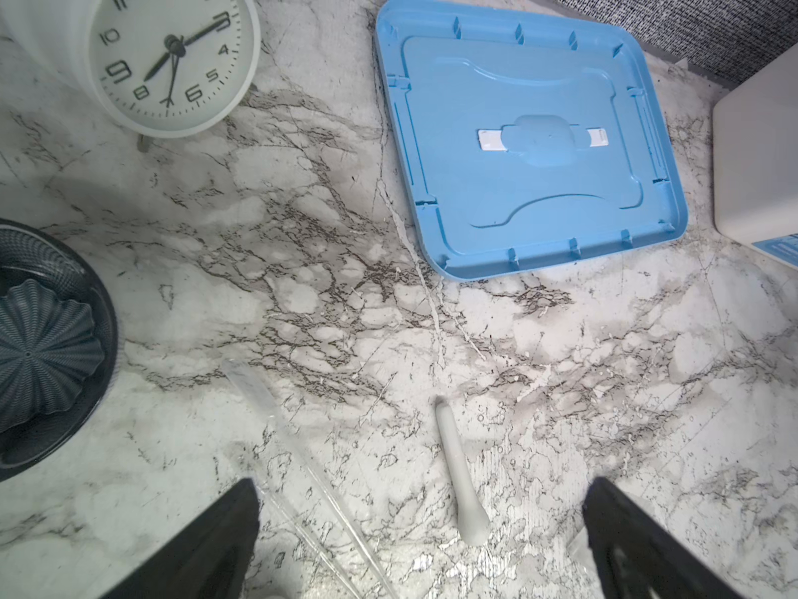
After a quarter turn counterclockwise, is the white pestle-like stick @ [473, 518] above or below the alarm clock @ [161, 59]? Above.
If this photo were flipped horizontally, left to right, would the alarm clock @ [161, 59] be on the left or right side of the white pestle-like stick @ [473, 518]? Right.
